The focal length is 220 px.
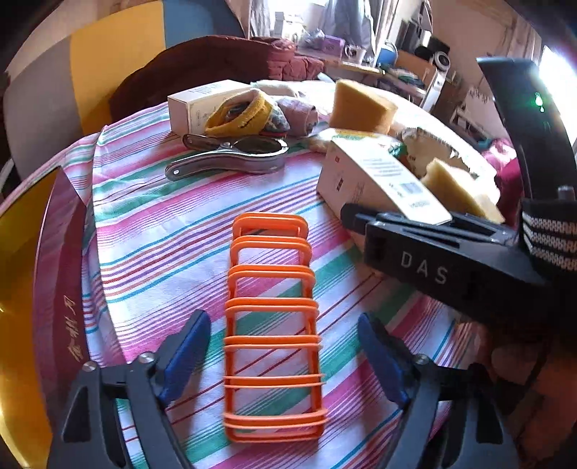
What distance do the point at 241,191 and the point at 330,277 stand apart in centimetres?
10.1

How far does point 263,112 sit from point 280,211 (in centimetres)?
10.8

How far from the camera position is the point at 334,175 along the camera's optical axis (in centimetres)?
16.2

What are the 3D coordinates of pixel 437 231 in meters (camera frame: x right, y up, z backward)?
(0.068, 0.009, -0.081)

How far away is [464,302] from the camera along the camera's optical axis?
0.059m

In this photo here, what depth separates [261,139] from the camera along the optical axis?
19.5 centimetres

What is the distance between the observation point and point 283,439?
8.0 centimetres

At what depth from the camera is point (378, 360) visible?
0.082 meters

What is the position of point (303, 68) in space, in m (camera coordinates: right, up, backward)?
(0.058, 0.530, -0.477)

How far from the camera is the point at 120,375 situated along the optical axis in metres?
0.058

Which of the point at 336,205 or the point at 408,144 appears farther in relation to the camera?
the point at 408,144

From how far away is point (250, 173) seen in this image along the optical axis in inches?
7.65

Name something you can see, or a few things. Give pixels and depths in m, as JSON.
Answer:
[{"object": "small white carton", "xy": [202, 101], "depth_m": 0.190}, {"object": "orange plastic rack", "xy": [272, 321], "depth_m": 0.122}]

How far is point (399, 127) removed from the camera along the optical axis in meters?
0.267

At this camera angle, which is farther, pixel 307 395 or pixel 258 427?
pixel 307 395

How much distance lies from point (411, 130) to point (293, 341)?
0.249 m

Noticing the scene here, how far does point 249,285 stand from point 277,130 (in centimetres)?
16.3

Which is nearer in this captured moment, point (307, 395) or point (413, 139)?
point (307, 395)
